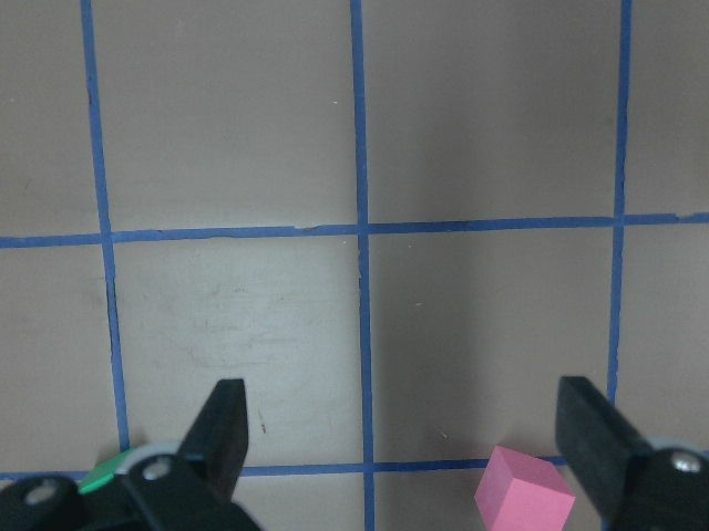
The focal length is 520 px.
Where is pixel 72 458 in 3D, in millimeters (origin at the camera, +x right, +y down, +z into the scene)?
(-287, 193, 509)

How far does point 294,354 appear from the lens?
497mm

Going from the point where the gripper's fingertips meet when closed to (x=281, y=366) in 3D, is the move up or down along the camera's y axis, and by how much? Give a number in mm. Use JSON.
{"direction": "down", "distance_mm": 61}

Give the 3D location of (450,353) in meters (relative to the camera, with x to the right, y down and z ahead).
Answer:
(0.083, 0.087, 0.499)

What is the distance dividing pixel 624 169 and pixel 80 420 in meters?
0.571

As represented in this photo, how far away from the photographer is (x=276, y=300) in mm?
490

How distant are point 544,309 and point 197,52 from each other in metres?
0.396

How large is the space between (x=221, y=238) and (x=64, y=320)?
170 mm

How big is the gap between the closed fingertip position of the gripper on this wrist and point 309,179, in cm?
34.2

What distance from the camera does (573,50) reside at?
18.22 inches

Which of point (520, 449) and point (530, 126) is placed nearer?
point (530, 126)

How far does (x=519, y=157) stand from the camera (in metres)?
0.475

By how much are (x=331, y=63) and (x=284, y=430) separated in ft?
1.146

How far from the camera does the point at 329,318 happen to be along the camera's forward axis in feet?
1.617

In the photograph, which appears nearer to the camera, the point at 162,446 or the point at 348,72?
the point at 348,72

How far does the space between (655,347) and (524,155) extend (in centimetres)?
22.7

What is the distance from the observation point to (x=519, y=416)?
508 millimetres

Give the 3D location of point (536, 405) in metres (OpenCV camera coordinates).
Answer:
(0.169, 0.139, 0.507)

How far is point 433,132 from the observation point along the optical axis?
1.545 ft

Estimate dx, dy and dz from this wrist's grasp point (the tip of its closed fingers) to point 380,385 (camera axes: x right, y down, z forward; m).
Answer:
(0.005, 0.080, 0.343)

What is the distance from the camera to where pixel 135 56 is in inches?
18.09

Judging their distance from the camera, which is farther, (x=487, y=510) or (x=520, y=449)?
(x=520, y=449)

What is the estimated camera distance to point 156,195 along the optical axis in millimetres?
476

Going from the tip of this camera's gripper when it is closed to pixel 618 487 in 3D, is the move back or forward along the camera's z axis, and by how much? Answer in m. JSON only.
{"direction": "back", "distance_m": 0.051}

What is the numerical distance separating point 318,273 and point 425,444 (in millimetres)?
199
